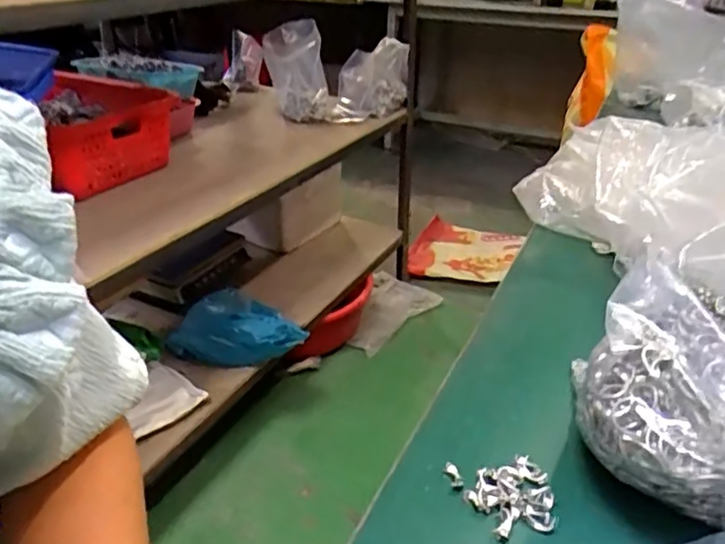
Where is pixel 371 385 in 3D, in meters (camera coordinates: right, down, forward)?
(0.024, 0.300, 1.602)

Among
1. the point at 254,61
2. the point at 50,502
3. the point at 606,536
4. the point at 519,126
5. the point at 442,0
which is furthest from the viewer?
the point at 519,126

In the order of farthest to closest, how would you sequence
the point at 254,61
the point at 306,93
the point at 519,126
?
the point at 519,126 > the point at 254,61 > the point at 306,93

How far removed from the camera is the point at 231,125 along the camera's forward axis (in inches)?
63.45

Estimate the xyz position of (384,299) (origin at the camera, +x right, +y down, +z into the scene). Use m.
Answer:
(0.067, 0.085, 1.868)

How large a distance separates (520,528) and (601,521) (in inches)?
1.99

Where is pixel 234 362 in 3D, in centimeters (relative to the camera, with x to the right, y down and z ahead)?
(-27.3, 19.4, 129.4)

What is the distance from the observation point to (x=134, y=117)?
1217 millimetres

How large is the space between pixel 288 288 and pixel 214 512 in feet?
1.88

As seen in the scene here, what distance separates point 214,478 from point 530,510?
106.0cm

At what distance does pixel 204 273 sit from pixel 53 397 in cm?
131.4

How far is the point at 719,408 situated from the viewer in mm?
324

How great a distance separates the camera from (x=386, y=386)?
1.61 meters

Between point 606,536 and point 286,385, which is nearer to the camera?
point 606,536

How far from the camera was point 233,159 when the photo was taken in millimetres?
1424

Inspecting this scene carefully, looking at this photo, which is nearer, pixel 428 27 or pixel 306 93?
pixel 306 93

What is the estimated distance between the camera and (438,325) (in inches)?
71.55

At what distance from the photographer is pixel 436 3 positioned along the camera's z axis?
248.6cm

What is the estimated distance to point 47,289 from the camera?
222mm

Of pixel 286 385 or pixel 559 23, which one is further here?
pixel 559 23

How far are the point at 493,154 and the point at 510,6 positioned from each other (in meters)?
0.75

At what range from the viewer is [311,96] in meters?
1.65

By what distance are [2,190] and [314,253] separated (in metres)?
1.52
